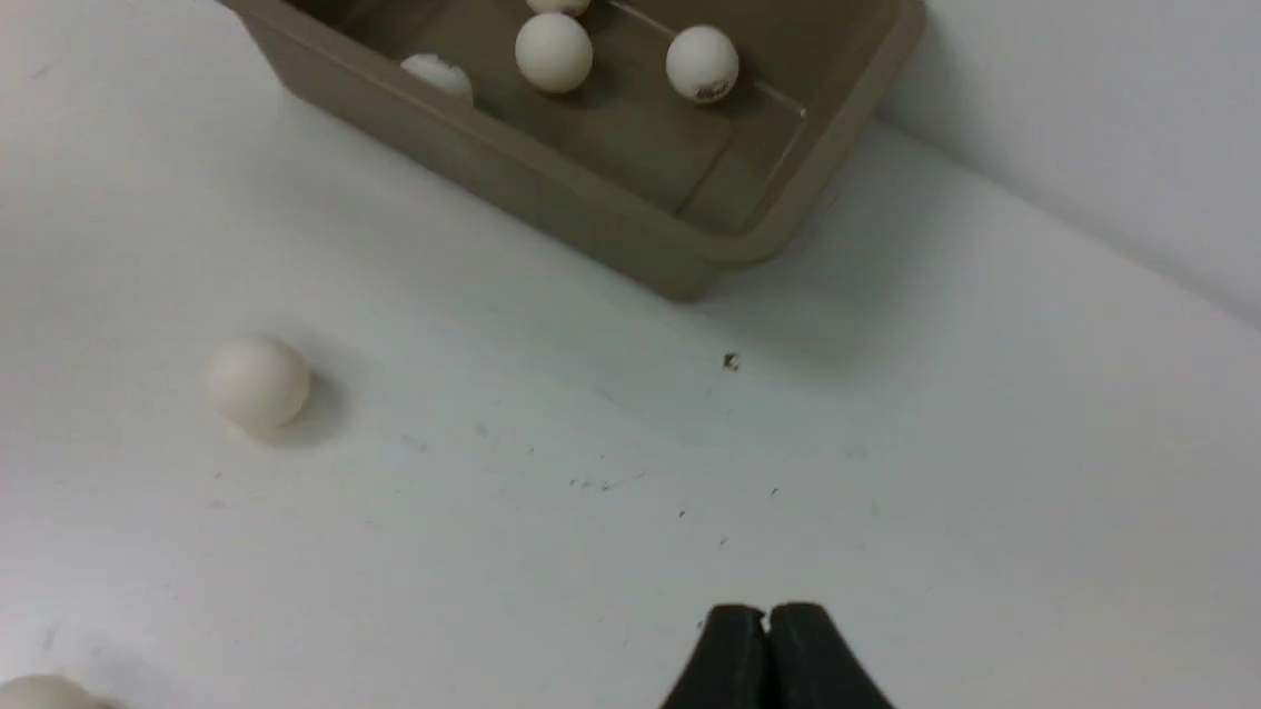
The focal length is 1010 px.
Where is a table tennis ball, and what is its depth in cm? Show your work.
Pixel: (550, 46)
Edges: (515, 53), (593, 53)
Apparent span = 593 - 515 = 78 px
True span ≈ 4.0 cm
Distance from the camera = focal length * true span / apparent span = 1010 * 4.0 / 78 = 51.8 cm
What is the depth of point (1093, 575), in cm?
49.7
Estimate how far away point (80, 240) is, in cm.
45.7
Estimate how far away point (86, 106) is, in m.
0.49
